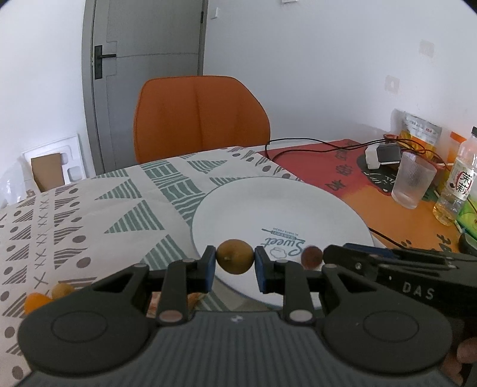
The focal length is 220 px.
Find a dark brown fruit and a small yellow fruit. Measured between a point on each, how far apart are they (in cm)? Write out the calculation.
Dark brown fruit: at (234, 253), depth: about 13.3 cm
Small yellow fruit: at (62, 289), depth: about 14.8 cm
Offset in the image plane: about 17.3 cm
Depth offset = 14.8 - 13.3 = 1.5 cm
Total distance = sqrt(offset in the image plane^2 + depth offset^2) = sqrt(17.3^2 + 1.5^2) = 17.4 cm
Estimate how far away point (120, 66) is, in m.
1.121
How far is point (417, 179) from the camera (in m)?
0.326
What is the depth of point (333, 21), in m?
0.603
